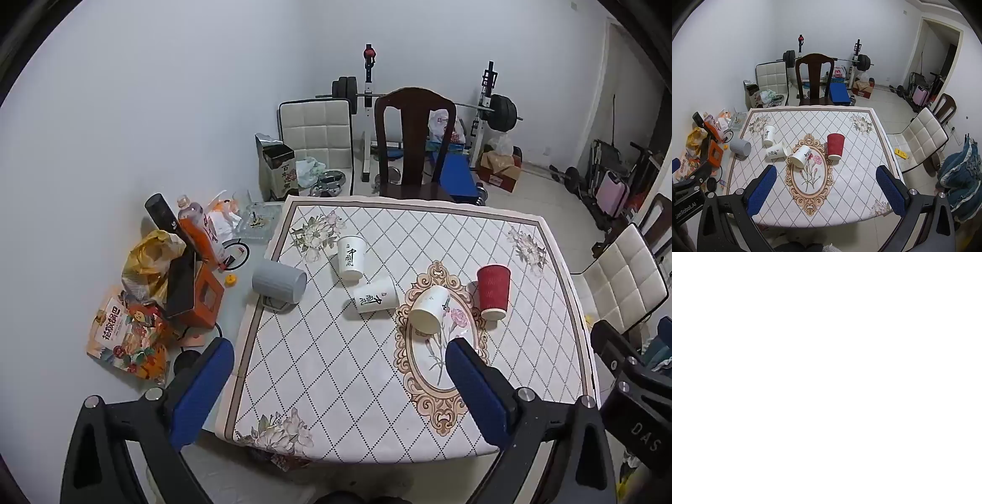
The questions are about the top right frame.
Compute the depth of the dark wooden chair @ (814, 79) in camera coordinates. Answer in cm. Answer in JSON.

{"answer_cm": 121.2}

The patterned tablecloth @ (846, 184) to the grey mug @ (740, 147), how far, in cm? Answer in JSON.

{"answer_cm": 51.9}

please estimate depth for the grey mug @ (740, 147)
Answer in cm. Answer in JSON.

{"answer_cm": 45.9}

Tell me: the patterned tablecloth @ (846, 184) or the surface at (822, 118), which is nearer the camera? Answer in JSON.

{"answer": "patterned tablecloth @ (846, 184)"}

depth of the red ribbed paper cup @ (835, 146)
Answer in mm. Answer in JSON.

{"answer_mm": 521}

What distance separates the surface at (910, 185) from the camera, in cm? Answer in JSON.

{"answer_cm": 107.1}

